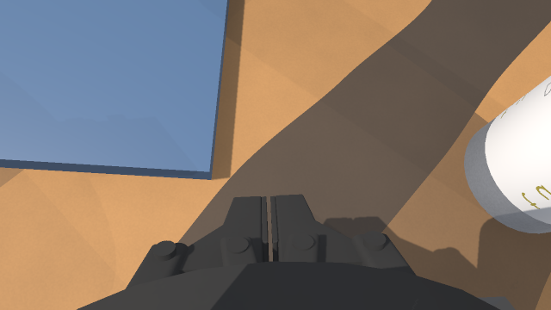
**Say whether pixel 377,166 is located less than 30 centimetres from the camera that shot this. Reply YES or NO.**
YES

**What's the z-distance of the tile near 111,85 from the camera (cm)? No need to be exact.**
15 centimetres

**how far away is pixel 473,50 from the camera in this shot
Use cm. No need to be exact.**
18 centimetres

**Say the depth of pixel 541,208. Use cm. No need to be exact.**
13 centimetres

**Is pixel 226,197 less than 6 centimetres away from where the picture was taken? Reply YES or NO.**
NO

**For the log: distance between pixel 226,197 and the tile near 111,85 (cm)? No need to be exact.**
6 centimetres

